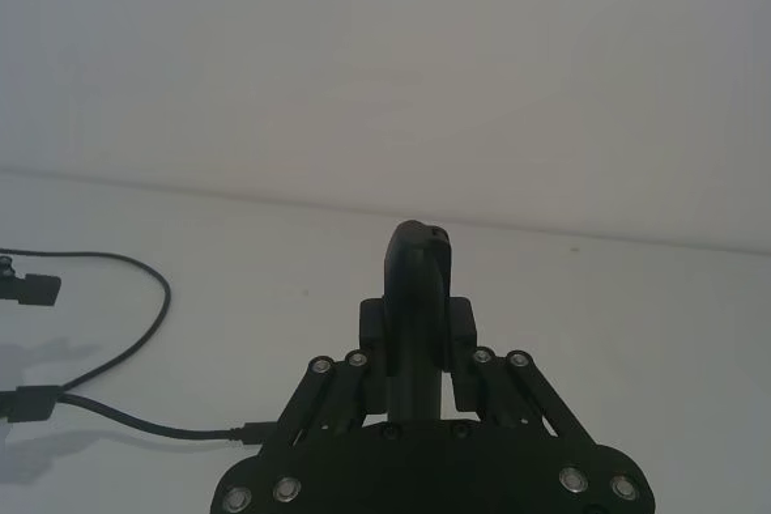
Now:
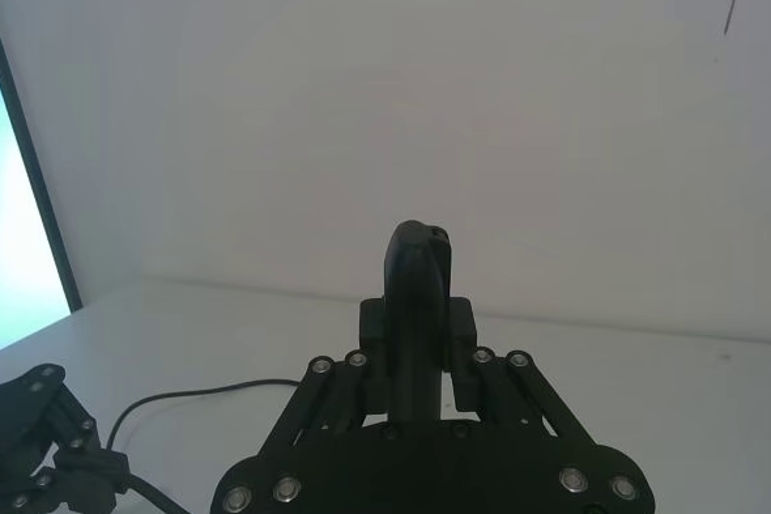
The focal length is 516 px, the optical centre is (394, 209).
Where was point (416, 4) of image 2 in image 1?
out of view
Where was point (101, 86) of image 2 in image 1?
out of view
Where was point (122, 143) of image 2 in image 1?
out of view
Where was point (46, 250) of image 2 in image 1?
out of view
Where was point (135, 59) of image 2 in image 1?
out of view
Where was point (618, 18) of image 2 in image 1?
out of view
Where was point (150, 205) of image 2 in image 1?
out of view
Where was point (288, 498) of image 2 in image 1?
on the gripper
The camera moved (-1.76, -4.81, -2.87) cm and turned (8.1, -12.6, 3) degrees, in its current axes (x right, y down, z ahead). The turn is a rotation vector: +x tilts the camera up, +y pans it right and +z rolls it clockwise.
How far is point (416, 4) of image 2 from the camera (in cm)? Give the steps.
In image 1: out of view, so can't triangulate
Depth ≈ 59.2 cm
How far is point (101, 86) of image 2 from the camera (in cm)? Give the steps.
In image 1: out of view, so can't triangulate
Depth ≈ 79.1 cm
